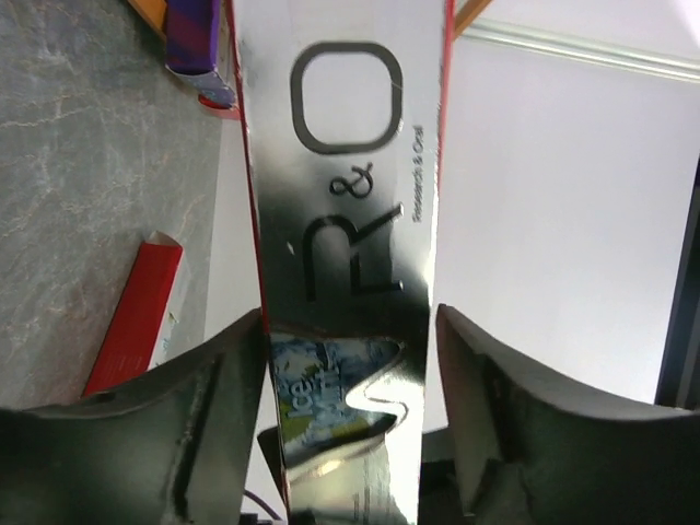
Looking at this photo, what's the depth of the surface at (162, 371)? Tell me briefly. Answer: That's 4 inches.
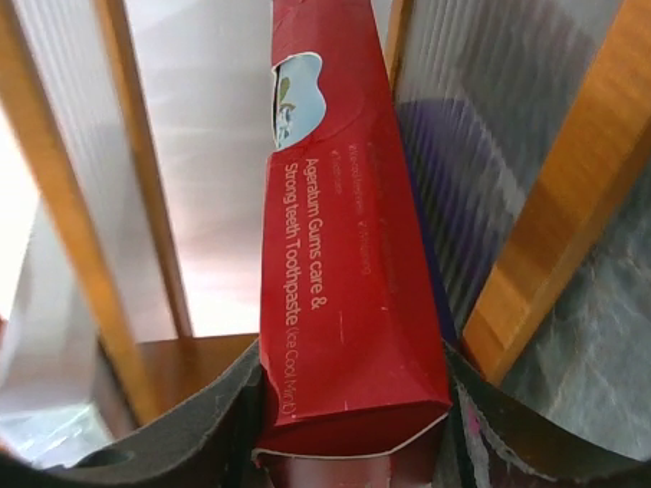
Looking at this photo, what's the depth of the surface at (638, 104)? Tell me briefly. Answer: That's 4 inches.
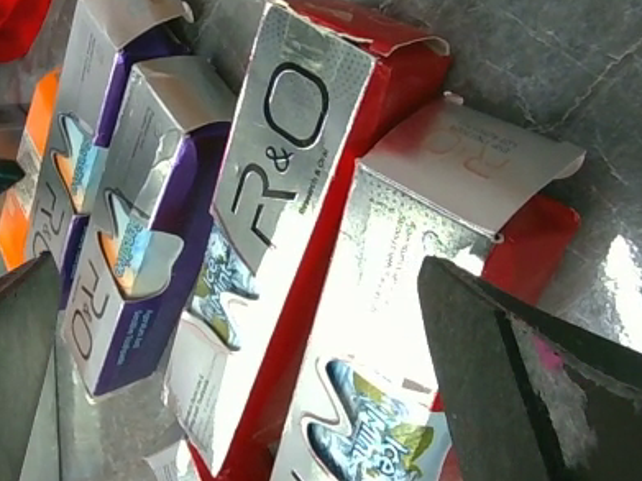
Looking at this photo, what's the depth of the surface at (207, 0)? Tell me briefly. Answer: That's 11 inches.
